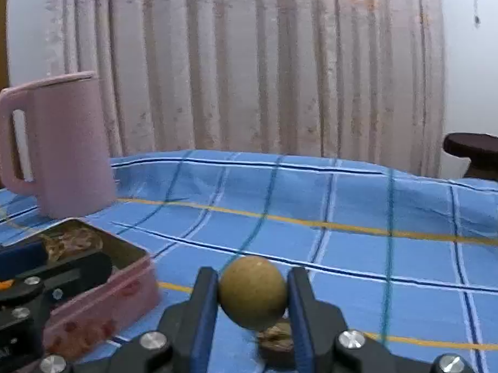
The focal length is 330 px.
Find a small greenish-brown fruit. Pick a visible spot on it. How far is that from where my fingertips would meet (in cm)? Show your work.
Where the fingertips would meet: at (251, 285), depth: about 12.9 cm
Small greenish-brown fruit: at (251, 293), depth: about 10.6 cm
Forward = object depth - fingertip depth = 10.6 - 12.9 = -2.3 cm
Right of the fingertips: about 0.0 cm
Down from the fingertips: about -0.4 cm
Distance = sqrt(forward^2 + right^2 + down^2) = sqrt((-2.3)^2 + 0.0^2 + (-0.4)^2) = 2.3 cm
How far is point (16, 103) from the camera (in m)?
0.384
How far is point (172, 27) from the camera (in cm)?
104.5
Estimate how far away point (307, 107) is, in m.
1.449
